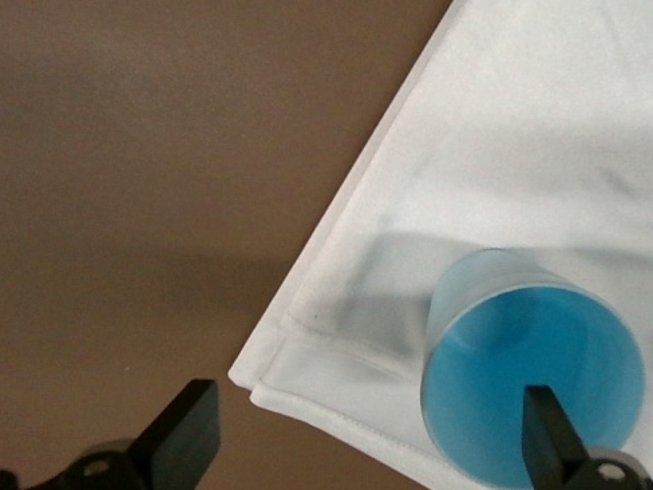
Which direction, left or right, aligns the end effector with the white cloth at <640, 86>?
right
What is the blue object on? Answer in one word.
Cloth
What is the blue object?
It is a cup.
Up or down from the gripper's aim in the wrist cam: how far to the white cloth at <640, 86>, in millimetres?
up by 113
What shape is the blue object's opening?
Its opening is round.
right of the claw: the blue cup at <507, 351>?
Yes.
